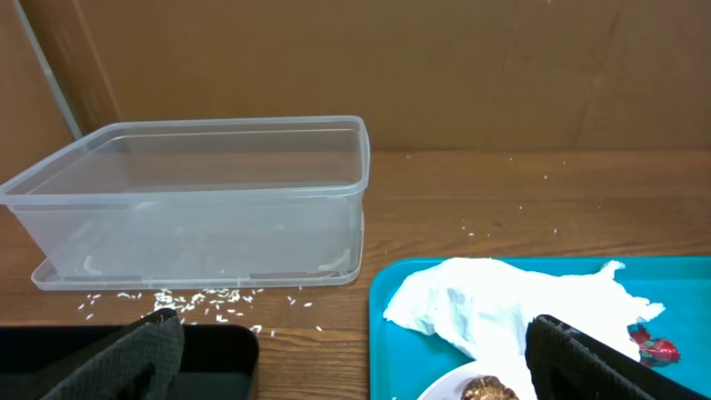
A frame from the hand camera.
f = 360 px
Input: Left/right offset of the white napkin near x=470, y=300 with respect to the end effector?
1) 8.3 cm right 2) 8.3 cm left
Output: 1)
Input: please estimate depth for the white shallow bowl near x=509, y=370
1) 13.0 cm 2) 23.9 cm 3) 3.9 cm 4) 7.1 cm
Output: 2)
Input: After a 30 cm push forward along its pointing axis, is the end effector still shy of the big teal serving tray near x=413, y=357?
1) Yes 2) No
Output: 2)
Input: Is the target, the big teal serving tray near x=413, y=357, left or right of where the fingers are?
1) left 2) right
Output: 2)
Input: How far must I translate sideways so my jaws align with the white shallow bowl near x=509, y=370?
1) 10.2 cm right 2) 10.2 cm left
Output: 1)
Input: What's the vertical misalignment between the gripper heading and the white shallow bowl near x=509, y=370, seen in the wrist cam?
1) 13.5 cm down 2) 13.5 cm up
Output: 1)
Input: How big a vertical shift, in the gripper's frame, aims the gripper at the big teal serving tray near x=413, y=357?
1) 15.1 cm down 2) 15.1 cm up
Output: 1)
